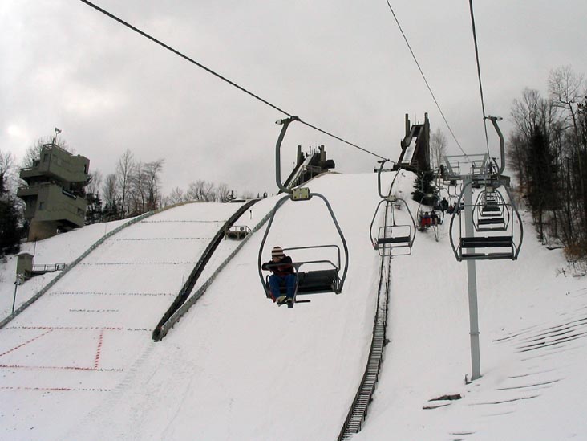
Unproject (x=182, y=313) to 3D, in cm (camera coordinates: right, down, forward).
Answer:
(-567, 475, 2483)

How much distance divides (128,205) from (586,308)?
6884cm

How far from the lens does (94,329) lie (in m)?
24.1

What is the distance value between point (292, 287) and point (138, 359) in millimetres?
15088

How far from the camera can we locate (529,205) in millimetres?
37156

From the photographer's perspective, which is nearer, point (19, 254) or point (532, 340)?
point (532, 340)

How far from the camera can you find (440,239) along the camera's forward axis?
104 ft

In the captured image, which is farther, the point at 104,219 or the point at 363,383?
the point at 104,219

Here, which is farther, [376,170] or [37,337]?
[376,170]

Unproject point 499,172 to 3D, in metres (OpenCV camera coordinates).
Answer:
(4.58, -1.07, 10.78)

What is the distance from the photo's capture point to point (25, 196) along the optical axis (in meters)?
46.3

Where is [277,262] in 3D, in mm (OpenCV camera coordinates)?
(-287, 765, 8914)

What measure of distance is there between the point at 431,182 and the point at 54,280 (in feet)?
103

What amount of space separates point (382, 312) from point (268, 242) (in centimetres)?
1237

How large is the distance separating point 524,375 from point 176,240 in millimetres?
27272

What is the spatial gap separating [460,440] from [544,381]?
2.55 m

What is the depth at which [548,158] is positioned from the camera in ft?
113

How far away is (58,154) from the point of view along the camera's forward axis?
4784cm

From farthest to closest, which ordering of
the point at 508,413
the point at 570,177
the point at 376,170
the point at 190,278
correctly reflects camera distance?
the point at 376,170, the point at 570,177, the point at 190,278, the point at 508,413

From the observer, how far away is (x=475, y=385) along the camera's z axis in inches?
535

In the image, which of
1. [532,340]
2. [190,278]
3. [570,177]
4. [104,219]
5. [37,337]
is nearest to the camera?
[532,340]

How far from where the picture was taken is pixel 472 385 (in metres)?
13.7

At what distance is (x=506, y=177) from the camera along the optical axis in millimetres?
10039
